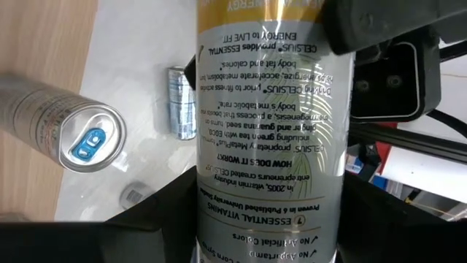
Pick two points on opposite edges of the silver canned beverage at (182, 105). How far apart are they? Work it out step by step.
Actual size ≈ 13.7 cm
Opposite edges: (180, 67), (184, 140)
Size in the image = √((184 − 180)² + (140 − 67)²) = 73 px
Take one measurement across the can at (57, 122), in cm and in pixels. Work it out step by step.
Actual size ≈ 4.7 cm
Opposite edges: (46, 155), (68, 91)
Size in the image = √((68 − 46)² + (155 − 91)²) = 68 px
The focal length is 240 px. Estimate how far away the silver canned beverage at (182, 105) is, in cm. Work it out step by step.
Distance = focal length × actual size / size in the image = 240 × 13.7 / 73 = 45.0 cm
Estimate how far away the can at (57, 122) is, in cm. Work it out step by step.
Distance = focal length × actual size / size in the image = 240 × 4.7 / 68 = 16.6 cm
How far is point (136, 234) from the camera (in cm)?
4.7
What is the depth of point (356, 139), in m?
0.543
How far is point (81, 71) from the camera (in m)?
0.277
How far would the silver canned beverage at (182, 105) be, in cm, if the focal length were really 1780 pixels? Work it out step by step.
Distance = focal length × actual size / size in the image = 1780 × 13.7 / 73 = 334.1 cm
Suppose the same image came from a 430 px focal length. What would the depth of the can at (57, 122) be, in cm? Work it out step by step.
Distance = focal length × actual size / size in the image = 430 × 4.7 / 68 = 29.7 cm
